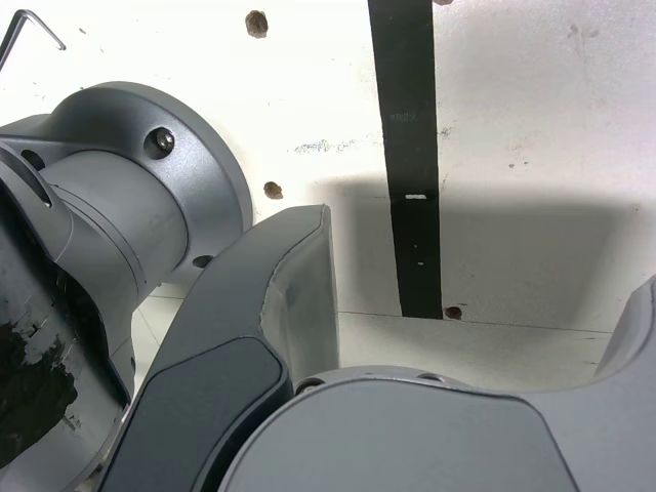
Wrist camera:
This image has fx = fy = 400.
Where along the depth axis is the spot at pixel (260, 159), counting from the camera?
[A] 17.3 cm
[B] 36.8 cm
A

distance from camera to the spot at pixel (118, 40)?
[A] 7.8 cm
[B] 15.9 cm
B

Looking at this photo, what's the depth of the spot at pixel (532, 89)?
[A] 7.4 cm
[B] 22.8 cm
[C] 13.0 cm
C

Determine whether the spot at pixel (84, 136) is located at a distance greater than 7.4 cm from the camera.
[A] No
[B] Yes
B

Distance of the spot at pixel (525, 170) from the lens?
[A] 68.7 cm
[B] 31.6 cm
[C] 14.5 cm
C

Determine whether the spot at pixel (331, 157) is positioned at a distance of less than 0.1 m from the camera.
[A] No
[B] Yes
A

